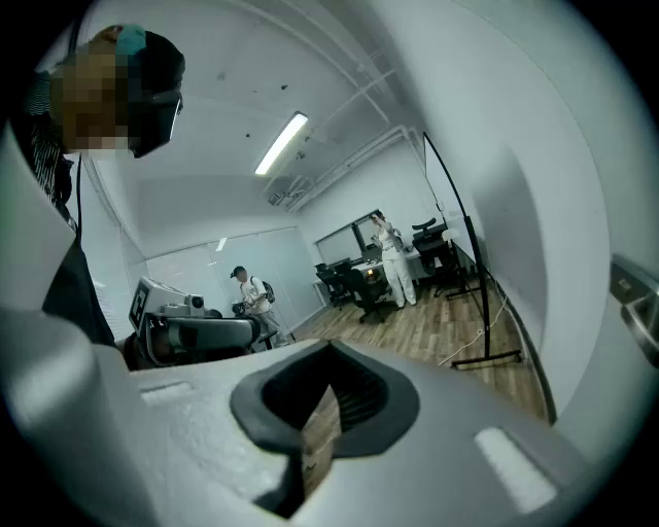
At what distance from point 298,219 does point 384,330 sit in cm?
309.9

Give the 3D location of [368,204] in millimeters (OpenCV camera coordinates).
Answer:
(693, -1080, 2752)

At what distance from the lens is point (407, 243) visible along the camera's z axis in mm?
2553

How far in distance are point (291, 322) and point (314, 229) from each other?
2.133m

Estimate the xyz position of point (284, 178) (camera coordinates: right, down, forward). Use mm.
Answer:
(-1052, -1900, 3198)

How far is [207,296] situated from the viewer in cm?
217.2

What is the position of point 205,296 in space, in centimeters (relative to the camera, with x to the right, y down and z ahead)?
(-210.4, 58.6, 215.1)

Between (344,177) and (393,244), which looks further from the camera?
(344,177)

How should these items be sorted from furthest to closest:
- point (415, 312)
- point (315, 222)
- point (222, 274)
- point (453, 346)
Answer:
point (315, 222), point (222, 274), point (415, 312), point (453, 346)

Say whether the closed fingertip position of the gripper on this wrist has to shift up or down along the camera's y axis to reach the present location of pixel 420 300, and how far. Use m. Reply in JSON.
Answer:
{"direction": "down", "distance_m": 0.458}

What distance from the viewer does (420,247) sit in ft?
6.207

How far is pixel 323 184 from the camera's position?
9.911 feet

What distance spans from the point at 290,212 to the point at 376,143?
2474 millimetres

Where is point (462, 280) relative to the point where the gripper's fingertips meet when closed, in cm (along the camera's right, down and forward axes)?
(161.4, 17.2, 144.4)

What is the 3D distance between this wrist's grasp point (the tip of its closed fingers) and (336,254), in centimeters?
332.1

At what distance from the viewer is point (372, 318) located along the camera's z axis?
6.706 feet

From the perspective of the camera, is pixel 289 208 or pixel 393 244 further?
pixel 289 208

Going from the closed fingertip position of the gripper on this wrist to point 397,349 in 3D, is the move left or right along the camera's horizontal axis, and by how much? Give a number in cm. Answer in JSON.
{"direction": "right", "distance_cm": 65.2}

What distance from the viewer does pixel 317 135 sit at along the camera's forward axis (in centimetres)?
224.4

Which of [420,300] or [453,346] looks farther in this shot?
[420,300]

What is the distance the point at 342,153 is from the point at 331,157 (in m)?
0.258

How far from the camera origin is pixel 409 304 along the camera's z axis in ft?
6.333

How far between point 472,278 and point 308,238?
130.01 inches

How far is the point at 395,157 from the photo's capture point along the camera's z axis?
2249 mm

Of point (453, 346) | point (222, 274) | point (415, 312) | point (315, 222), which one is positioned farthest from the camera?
point (315, 222)

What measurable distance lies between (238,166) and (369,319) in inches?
137.45

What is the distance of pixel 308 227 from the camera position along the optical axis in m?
3.620
